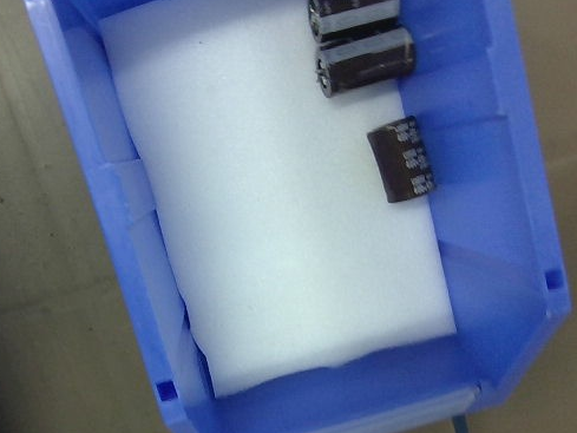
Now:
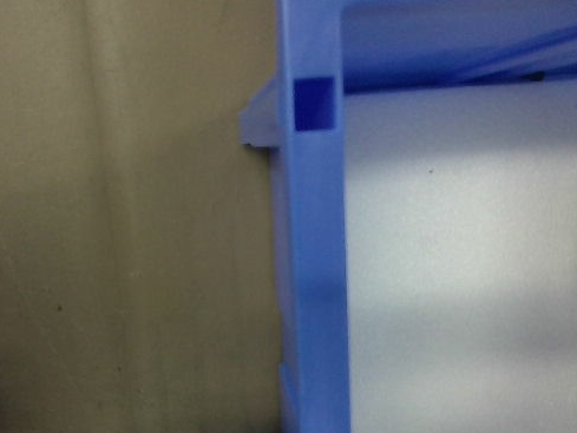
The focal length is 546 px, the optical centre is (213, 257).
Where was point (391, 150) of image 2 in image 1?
[175, 34]
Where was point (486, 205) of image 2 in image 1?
[249, 56]
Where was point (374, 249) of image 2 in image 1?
[185, 102]
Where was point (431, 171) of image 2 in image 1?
[206, 42]
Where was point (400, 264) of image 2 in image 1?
[205, 109]
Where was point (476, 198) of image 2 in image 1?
[240, 53]
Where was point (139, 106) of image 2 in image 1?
[19, 51]
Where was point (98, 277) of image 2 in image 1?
[21, 172]
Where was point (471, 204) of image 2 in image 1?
[238, 57]
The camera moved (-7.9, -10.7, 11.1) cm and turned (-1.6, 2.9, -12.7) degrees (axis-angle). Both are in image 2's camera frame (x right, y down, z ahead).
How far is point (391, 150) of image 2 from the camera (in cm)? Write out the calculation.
In image 1: (175, 34)
Lens distortion: small
Corrected for the turn = (175, 34) rotated by (1.6, -2.9, 12.7) degrees = (199, 9)
Parallax in x = 199 − 391 = -192 px
Pixels from centre = 199 − 213 = -14 px
Depth = (focal length × move right − pixels from centre × move ahead) / parallax = (546 × (-7.9) − (-14) × 11.1) / (-192) = (-4313.4 − (-155.4)) / (-192) = -4158 / (-192) = 21.7 cm
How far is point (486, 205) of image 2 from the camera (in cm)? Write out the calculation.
In image 1: (249, 56)
Lens distortion: small
Corrected for the turn = (249, 56) rotated by (1.6, -2.9, 12.7) degrees = (267, 49)
Parallax in x = 267 − 486 = -219 px
Pixels from centre = 267 − 213 = 54 px
Depth = (focal length × move right − pixels from centre × move ahead) / parallax = (546 × (-7.9) − 54 × 11.1) / (-219) = (-4313.4 − 599.4) / (-219) = -4912.8 / (-219) = 22.4 cm
